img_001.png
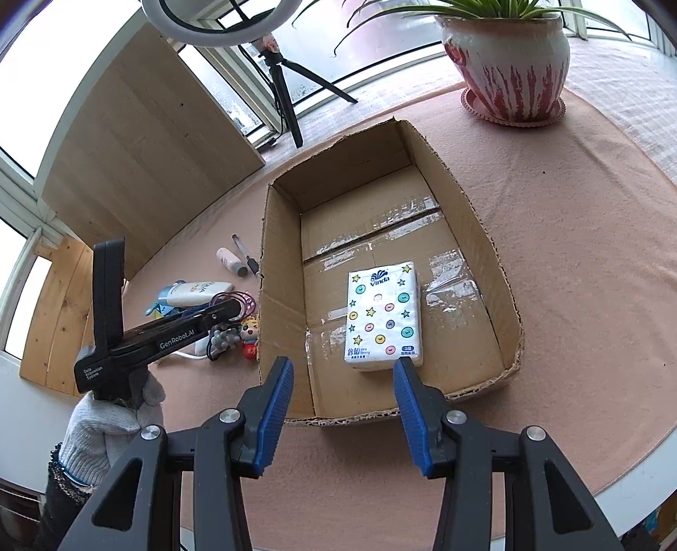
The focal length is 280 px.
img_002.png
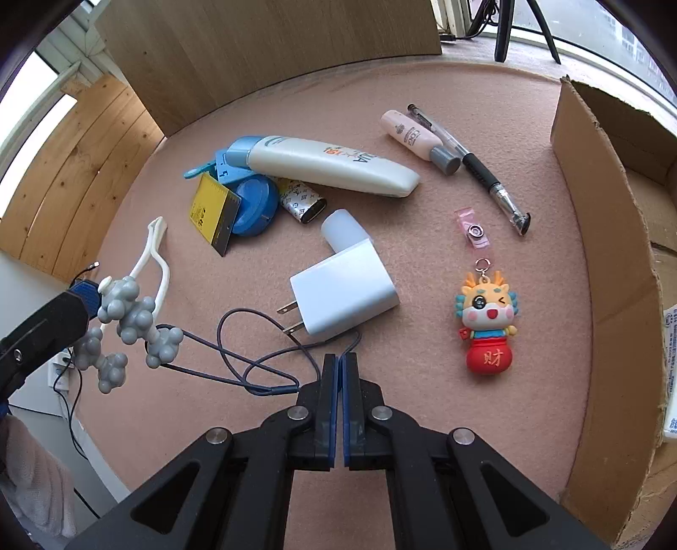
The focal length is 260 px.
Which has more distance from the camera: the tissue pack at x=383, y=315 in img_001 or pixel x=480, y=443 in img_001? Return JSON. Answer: {"value": "tissue pack at x=383, y=315 in img_001"}
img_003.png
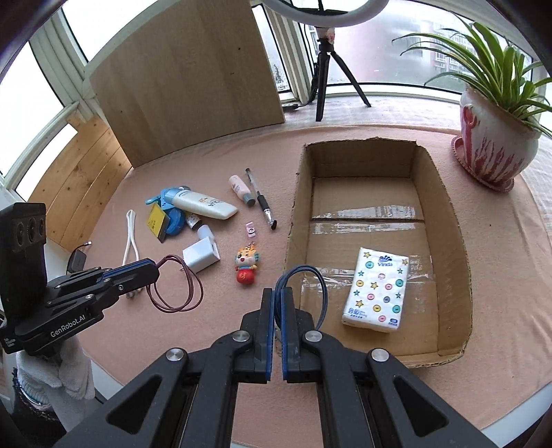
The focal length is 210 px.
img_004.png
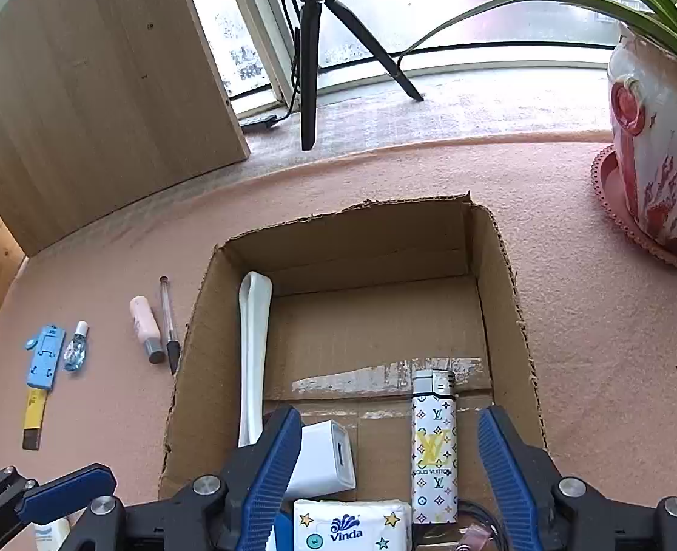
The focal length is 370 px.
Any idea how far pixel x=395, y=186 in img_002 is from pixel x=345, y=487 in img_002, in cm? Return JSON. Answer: {"value_cm": 16.6}
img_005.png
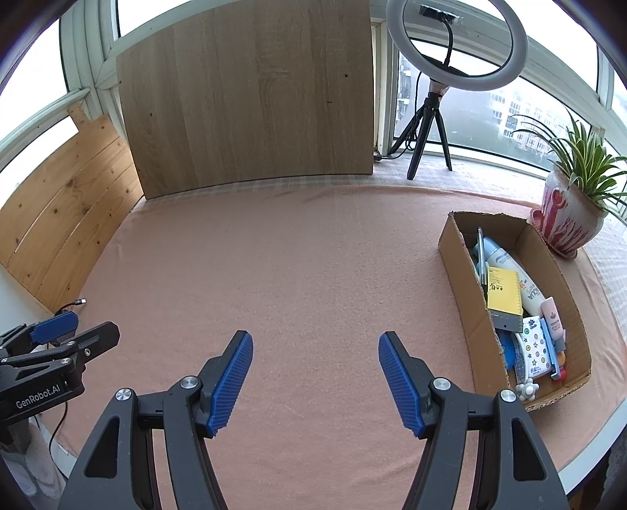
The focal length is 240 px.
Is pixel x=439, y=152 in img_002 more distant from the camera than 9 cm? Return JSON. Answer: {"value": true}
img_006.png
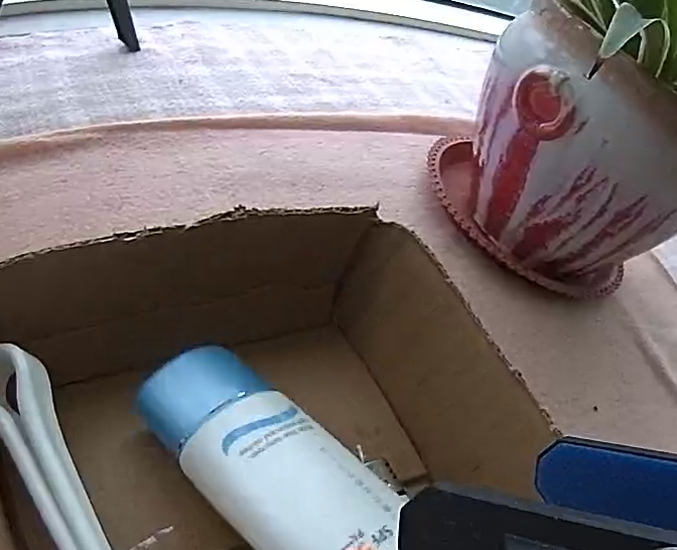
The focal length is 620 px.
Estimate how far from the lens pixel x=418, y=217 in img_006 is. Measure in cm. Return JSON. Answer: {"value_cm": 36.8}
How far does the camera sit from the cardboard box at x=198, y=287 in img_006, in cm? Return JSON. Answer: {"value_cm": 21.9}
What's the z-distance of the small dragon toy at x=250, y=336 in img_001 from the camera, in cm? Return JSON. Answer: {"value_cm": 27.5}
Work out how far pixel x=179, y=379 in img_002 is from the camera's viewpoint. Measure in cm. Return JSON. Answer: {"value_cm": 16.9}
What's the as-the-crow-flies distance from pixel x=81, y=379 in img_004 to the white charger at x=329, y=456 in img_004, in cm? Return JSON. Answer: {"value_cm": 29.7}
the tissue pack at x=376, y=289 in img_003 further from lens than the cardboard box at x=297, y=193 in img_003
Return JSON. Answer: {"value": false}
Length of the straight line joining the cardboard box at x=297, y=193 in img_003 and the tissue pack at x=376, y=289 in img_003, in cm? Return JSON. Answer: {"value_cm": 12.9}
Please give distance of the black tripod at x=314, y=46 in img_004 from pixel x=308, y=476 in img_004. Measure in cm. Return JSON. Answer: {"value_cm": 37.5}
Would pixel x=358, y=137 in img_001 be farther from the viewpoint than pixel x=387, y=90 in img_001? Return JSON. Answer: {"value": false}
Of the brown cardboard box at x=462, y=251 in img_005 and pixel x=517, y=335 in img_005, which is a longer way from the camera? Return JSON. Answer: {"value": "brown cardboard box at x=462, y=251 in img_005"}
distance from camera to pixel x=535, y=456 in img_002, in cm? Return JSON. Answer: {"value_cm": 8.4}
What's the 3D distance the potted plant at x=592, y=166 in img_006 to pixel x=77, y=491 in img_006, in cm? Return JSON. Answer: {"value_cm": 26.4}
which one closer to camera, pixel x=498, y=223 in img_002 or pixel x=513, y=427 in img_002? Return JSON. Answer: {"value": "pixel x=513, y=427 in img_002"}
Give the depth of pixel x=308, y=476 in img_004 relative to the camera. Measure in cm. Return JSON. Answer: {"value_cm": 16.1}
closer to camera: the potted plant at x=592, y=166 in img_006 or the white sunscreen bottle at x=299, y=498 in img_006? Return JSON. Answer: {"value": "white sunscreen bottle"}
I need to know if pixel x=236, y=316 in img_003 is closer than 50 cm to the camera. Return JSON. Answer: {"value": true}
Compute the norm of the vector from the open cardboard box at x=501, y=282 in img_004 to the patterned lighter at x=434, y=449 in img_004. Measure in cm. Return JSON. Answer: {"value_cm": 8.8}
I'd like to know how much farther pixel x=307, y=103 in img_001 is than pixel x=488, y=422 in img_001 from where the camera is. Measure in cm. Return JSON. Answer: {"value_cm": 37.6}
